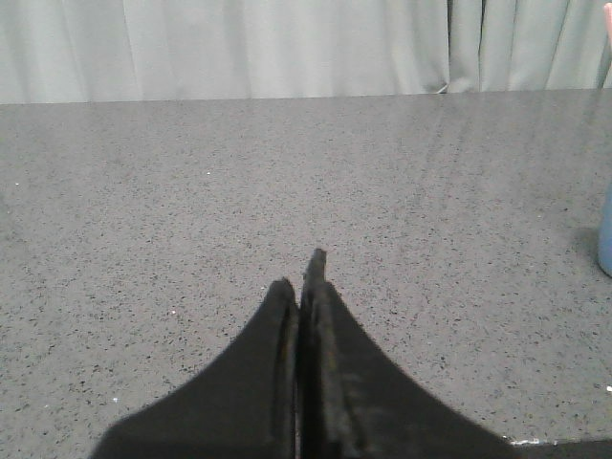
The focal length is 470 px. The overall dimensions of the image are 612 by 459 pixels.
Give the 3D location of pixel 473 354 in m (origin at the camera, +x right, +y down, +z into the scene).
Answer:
(0.117, 0.102, 0.330)

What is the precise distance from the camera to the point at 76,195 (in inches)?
20.70

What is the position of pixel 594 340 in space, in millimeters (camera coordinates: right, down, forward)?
(206, 95, 339)

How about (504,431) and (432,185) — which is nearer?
(504,431)

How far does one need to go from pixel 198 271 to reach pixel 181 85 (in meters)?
0.475

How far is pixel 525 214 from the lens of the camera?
0.485 meters

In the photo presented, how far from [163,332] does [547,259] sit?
1.087 ft

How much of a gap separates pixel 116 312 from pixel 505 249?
1.117 ft

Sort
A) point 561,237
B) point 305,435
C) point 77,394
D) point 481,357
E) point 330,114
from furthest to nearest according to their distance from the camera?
point 330,114 → point 561,237 → point 481,357 → point 77,394 → point 305,435

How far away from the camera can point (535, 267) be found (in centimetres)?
41.2

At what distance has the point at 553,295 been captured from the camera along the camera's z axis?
14.98 inches

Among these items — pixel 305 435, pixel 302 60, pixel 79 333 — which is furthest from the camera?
pixel 302 60

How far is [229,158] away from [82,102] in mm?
352

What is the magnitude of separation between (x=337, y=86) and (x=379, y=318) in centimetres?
54.1

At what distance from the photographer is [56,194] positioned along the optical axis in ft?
1.733

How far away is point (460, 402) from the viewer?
0.975 feet

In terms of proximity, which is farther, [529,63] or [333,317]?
[529,63]

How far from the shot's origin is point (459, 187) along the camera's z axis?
1.750 ft

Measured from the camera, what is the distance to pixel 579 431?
28.0 centimetres

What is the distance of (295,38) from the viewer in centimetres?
77.2

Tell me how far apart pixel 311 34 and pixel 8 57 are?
488 millimetres

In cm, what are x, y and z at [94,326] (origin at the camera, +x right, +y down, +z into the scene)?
(-16.0, 8.9, 35.5)
